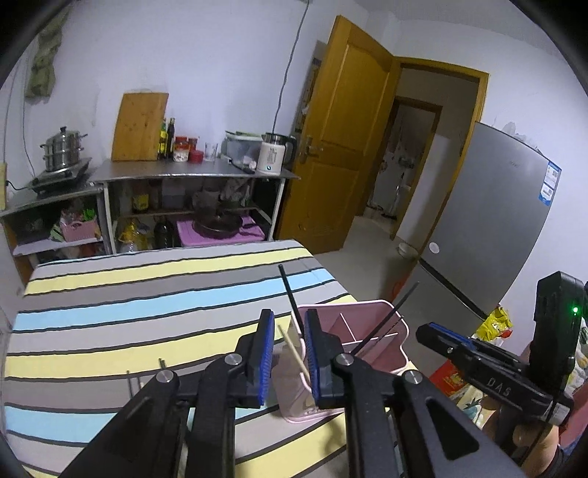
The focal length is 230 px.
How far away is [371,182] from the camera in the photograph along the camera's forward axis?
10.399 feet

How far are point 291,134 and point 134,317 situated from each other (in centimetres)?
170.6

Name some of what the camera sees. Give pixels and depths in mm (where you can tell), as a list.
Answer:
- grey fridge (496,227)
- light wooden chopstick (292,348): 227 mm
- pink divided utensil holder (371,324)
- open wooden door (349,139): 1488 mm

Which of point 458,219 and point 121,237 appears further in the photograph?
point 121,237

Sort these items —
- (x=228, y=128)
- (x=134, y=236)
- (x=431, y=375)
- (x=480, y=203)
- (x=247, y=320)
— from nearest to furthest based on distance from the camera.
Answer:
1. (x=247, y=320)
2. (x=480, y=203)
3. (x=431, y=375)
4. (x=134, y=236)
5. (x=228, y=128)

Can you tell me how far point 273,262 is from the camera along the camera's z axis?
54.9 centimetres

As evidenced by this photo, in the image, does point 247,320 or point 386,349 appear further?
point 247,320

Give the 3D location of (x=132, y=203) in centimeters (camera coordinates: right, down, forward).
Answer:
(-97.3, -32.9, 111.3)

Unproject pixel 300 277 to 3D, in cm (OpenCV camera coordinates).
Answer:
(2.3, 4.7, 53.0)

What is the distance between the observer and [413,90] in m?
2.09

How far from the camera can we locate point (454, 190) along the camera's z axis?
0.81m

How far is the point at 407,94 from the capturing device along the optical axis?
2184 mm

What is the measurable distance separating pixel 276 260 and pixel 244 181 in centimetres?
103.8

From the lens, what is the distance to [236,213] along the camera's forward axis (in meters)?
1.39

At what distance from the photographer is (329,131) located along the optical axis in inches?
53.26

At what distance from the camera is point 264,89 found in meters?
1.27

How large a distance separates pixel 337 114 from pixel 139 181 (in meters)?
1.34

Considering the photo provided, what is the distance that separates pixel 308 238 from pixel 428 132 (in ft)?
8.36
